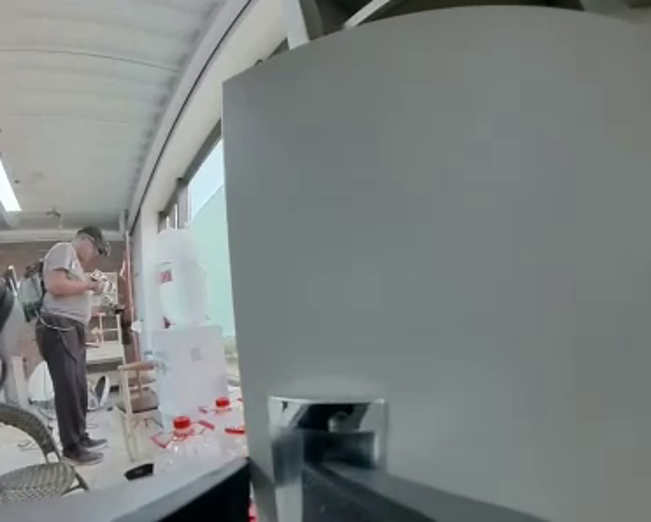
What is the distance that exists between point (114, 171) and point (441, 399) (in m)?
3.953

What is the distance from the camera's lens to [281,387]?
0.097 metres

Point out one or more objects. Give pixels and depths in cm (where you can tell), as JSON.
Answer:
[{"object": "shiny metal handle", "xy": [327, 424], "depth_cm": 9.1}, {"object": "door panel", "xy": [506, 273]}, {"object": "person", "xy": [67, 345]}]

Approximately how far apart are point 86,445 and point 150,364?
1000 mm

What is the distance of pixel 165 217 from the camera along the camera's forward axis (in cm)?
353.5

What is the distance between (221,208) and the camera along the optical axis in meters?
2.209

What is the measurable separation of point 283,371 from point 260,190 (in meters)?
0.080

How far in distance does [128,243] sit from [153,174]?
153.7 centimetres

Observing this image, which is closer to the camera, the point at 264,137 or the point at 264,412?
the point at 264,412

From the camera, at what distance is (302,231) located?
4.47 inches

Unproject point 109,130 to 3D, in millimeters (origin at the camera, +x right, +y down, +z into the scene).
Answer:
(-2088, -1471, 2181)

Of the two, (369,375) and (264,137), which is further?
(264,137)

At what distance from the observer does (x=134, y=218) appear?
3.639 meters

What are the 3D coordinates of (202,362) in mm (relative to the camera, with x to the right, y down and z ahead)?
(-572, 458, 1085)

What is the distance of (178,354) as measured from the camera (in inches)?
40.59

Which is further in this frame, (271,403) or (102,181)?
(102,181)

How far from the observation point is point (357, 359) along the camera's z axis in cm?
10.0

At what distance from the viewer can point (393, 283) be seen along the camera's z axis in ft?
0.343
